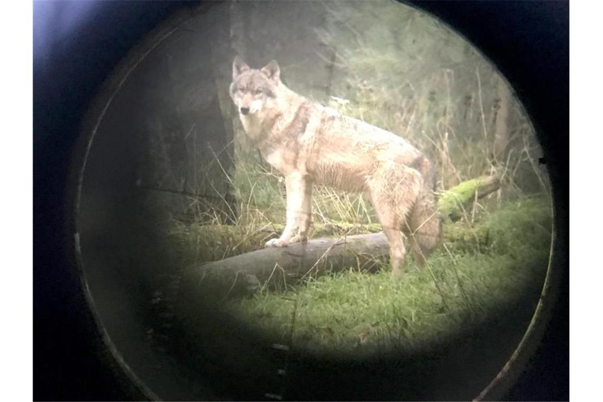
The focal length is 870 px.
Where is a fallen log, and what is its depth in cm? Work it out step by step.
Location: (318, 253)
Endpoints: (193, 289), (499, 185)
Apparent size = sqrt((499 - 193)^2 + (289 - 185)^2) = 323 px
Physical size: about 157.2 cm
Distance = focal length * physical size / apparent size = 870 * 157.2 / 323 = 423.4 cm
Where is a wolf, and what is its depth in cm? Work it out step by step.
Location: (336, 163)
Endpoints: (231, 85), (439, 237)
Apparent size = sqrt((439 - 231)^2 + (237 - 85)^2) = 258 px
Physical size: about 124.3 cm
Distance = focal length * physical size / apparent size = 870 * 124.3 / 258 = 419.2 cm
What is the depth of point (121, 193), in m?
4.341
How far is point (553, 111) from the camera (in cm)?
424.3
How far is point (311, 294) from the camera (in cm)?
424.7
